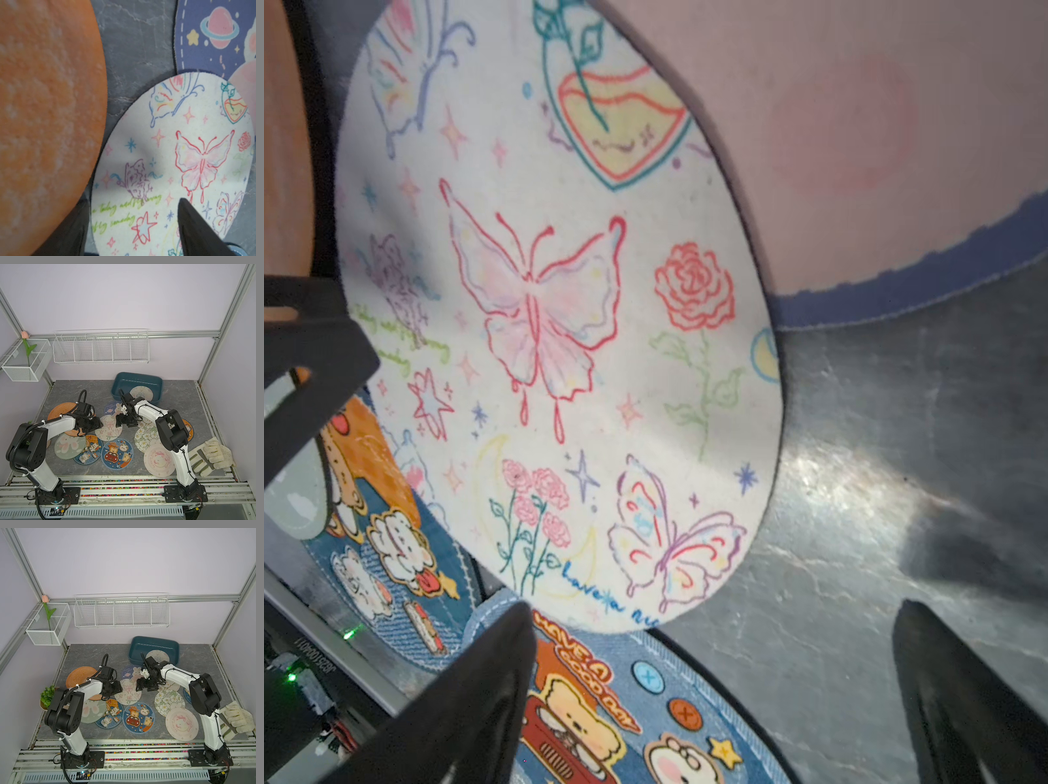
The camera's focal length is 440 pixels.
Question: how do i move the hand so it points straight at the cream butterfly coaster seen at (557, 326), left/right and up/down
(a) 4.3cm to the left and 4.7cm up
(b) 4.3cm to the right and 4.7cm down
(c) 4.3cm to the left and 4.7cm down
(d) 4.3cm to the right and 4.7cm up
Answer: a

Question: how do i move the hand so it points straight at the blue bear-car coaster seen at (624, 711), left/right and up/down
(a) 3.4cm to the right and 9.6cm up
(b) 3.4cm to the left and 9.6cm up
(c) 3.4cm to the left and 9.6cm down
(d) 3.4cm to the right and 9.6cm down
Answer: c

Question: Along the approach axis only, how far from the fingertips to the cream butterfly coaster seen at (557, 326)?
(a) 10.0cm
(b) 5.3cm
Answer: b

Question: How far does the arm still need to advance before the fingertips are even with the blue bear-car coaster seen at (624, 711)?
(a) 7.1cm
(b) 13.4cm
(c) 2.0cm
(d) 3.8cm
Answer: d

